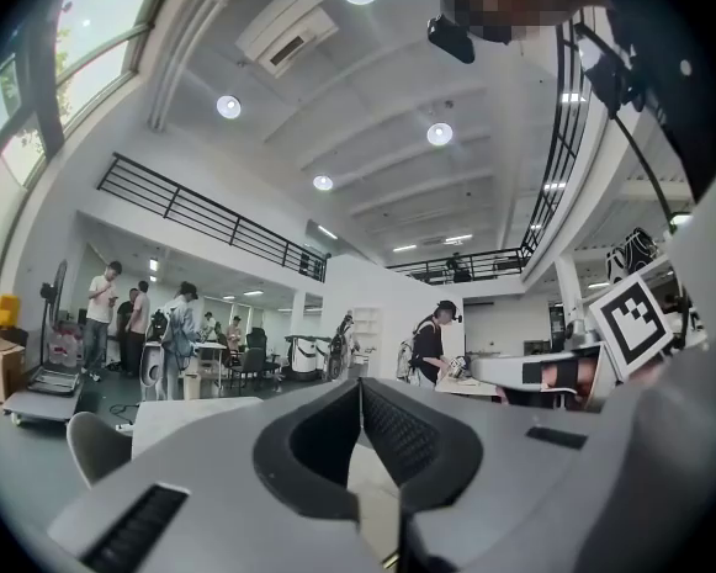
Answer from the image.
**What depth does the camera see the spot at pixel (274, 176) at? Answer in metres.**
4.369m

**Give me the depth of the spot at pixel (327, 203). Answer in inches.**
236.6in

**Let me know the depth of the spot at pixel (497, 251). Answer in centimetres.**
437.0cm

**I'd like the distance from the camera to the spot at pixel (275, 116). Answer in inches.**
126.4in

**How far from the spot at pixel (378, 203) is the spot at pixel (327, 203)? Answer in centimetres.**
179.2cm

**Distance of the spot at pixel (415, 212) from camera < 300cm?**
No

